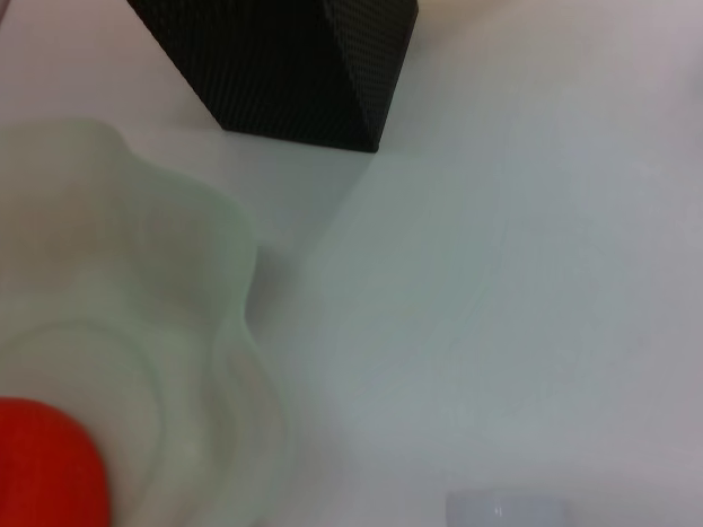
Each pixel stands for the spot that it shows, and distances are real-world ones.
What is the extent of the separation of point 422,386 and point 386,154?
0.310ft

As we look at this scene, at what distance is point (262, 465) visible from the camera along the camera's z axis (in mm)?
202

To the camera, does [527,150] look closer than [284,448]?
No

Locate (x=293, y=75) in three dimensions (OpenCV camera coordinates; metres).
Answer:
(-0.020, -0.064, 0.234)

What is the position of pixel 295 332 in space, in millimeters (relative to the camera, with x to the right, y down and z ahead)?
(-21, 26, 260)

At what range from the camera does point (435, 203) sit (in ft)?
0.868

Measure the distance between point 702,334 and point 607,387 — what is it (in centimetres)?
3.5

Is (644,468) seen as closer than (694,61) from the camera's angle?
Yes

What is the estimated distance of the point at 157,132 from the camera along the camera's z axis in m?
0.305

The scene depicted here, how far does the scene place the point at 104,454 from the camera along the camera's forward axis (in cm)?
25.7

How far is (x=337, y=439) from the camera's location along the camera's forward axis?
24.3cm

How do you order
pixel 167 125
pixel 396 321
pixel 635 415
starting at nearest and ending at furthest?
pixel 635 415, pixel 396 321, pixel 167 125

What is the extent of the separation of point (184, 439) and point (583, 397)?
0.141 m

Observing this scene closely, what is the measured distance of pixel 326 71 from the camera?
0.227 metres

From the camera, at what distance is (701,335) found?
22.9cm

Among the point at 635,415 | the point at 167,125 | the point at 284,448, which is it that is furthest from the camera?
the point at 167,125

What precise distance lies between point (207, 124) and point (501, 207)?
132mm

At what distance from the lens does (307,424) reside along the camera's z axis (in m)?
0.248

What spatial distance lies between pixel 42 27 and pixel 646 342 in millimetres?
308

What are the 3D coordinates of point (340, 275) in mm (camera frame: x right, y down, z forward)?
(-4, 5, 264)

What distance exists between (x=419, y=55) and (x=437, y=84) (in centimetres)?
1.6

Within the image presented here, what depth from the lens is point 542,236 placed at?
0.825 feet
